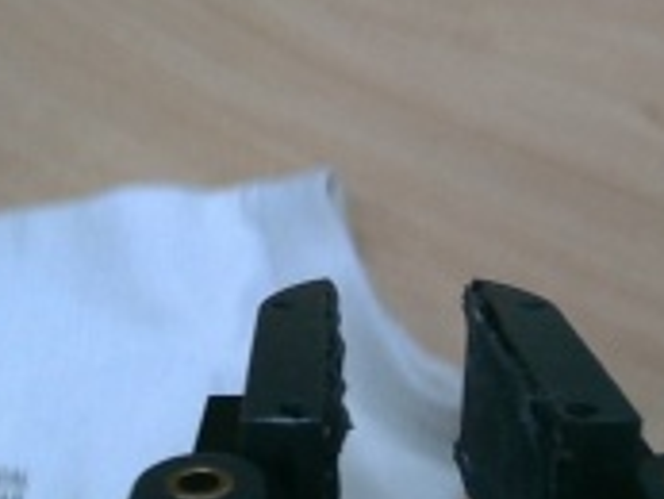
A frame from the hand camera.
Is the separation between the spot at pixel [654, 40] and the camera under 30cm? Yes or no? yes
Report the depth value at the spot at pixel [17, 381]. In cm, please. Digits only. 15.0
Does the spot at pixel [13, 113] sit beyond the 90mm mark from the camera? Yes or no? yes
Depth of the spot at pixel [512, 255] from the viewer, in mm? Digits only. 161
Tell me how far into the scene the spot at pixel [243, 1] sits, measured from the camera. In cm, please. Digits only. 22.2
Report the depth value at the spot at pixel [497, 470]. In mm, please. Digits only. 88
